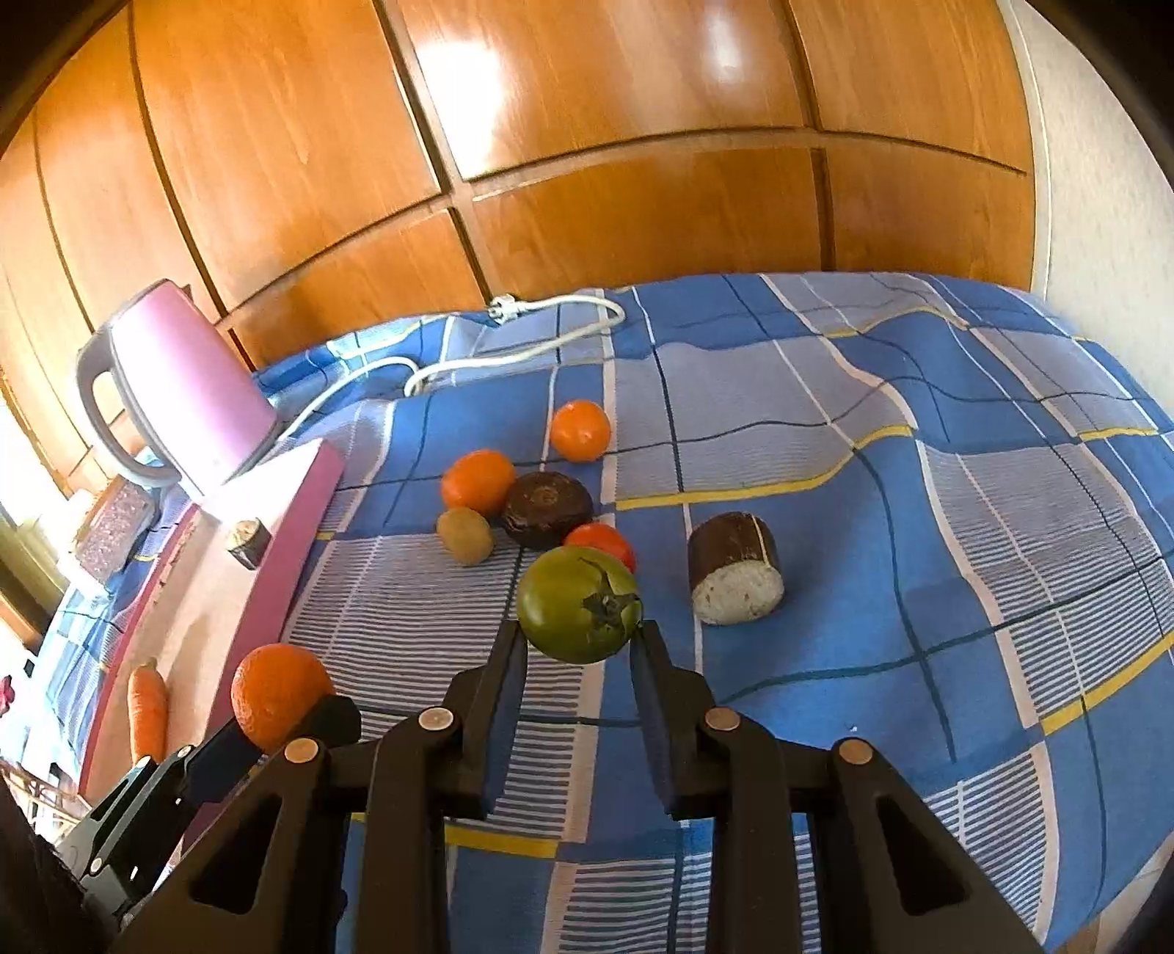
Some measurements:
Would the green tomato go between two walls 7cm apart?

yep

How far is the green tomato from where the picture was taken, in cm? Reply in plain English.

That's 10.9cm.

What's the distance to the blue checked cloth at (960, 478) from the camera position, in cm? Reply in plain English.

About 17.4cm from the camera.

